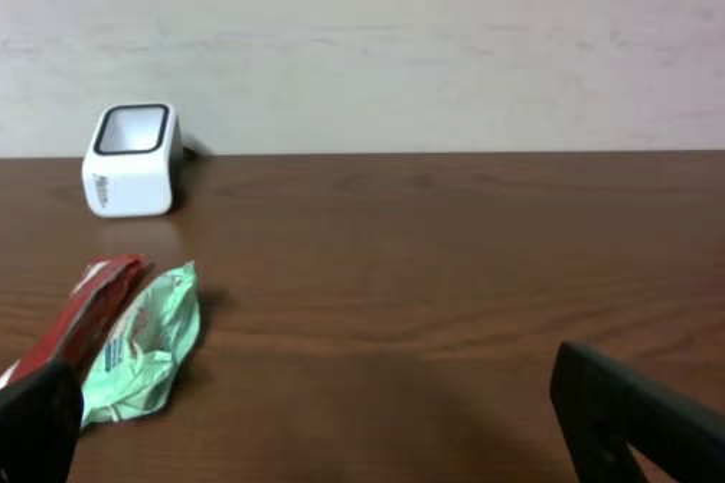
Prompt: What's the along-axis gap between the gripper tips and the red packet at pixel column 81, row 325? A rough figure will do. Reply in plain English.
Response: 18 centimetres.

Prompt: Does the red packet at pixel column 81, row 325 appear on the left or right relative to the tool tip? Reply in plain English.
Response: Left for the red packet at pixel column 81, row 325.

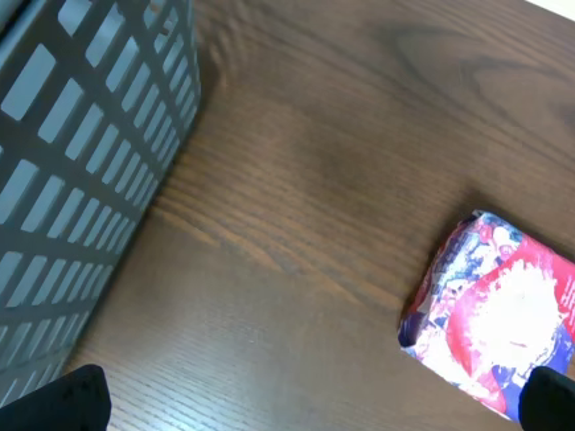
Prompt: What's the along-axis gap between the gripper tips and the red-purple packet at pixel column 502, row 306? A rough figure will do. Reply in plain English.
Response: 20 centimetres.

Prompt: Does the red-purple packet at pixel column 502, row 306 appear on the left or right relative to the tool tip? Reply in plain English.
Response: Right for the red-purple packet at pixel column 502, row 306.

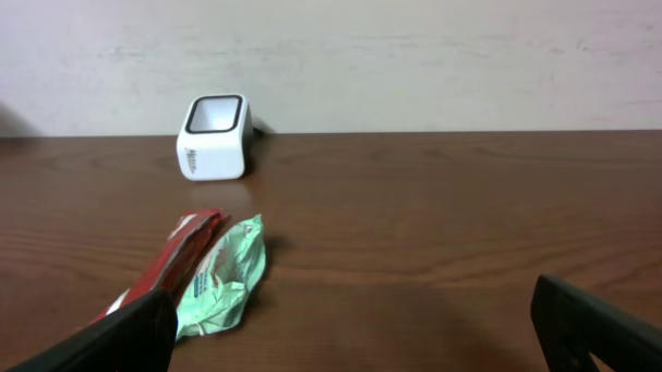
Prompt: What's the along-axis gap between the gripper tips and the red packet at pixel column 164, row 275? A rough figure will do. Reply in plain English.
Response: 16 centimetres.

Prompt: Does the red packet at pixel column 164, row 275 appear on the left or right relative to the tool tip? Reply in plain English.
Response: Left for the red packet at pixel column 164, row 275.

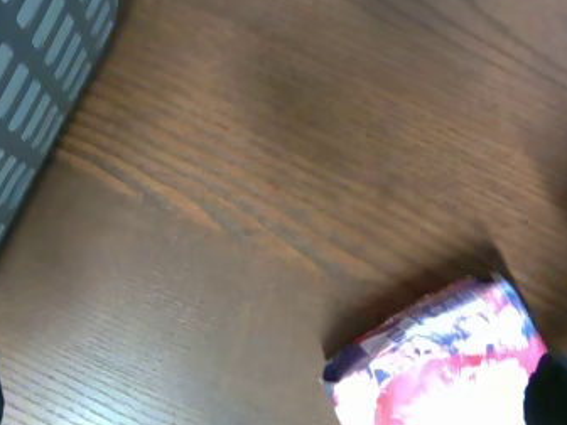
Prompt: What's the along-axis gap between the gripper tips and the red-purple packet at pixel column 424, row 383? A rough figure will do. Reply in plain English.
Response: 16 centimetres.

Prompt: Does the red-purple packet at pixel column 424, row 383 appear on the left or right relative to the tool tip? Reply in plain English.
Response: Right for the red-purple packet at pixel column 424, row 383.

